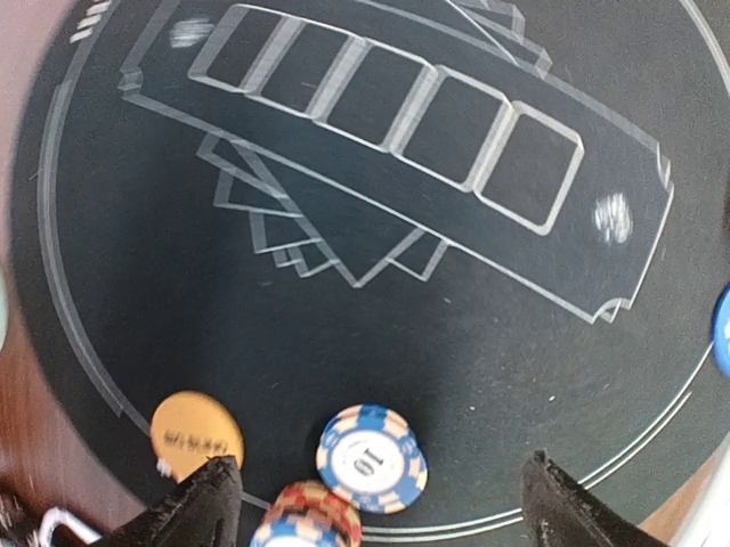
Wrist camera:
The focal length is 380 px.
Tell me the distance from the viewpoint to point x=351, y=57. (in inches) Roughly is fine. Write numbers in words.

six inches

what depth is point x=707, y=222 at
(in inches) Roughly is fine. Write numbers in words.

five inches

How far does point x=593, y=278 lie from the point of view of this shot? (in inches) Roughly is fine. Write numbers in words.

five inches

Now find how far point x=707, y=332 is from point x=189, y=241. (in inches) Roughly is fine. Write numbers in words.

ten inches

Please verify whether the lens is less than 2.5 inches from point x=189, y=241.

no

Quick one: depth of point x=521, y=187? (in inches) Roughly is fine. Write numbers in words.

six inches

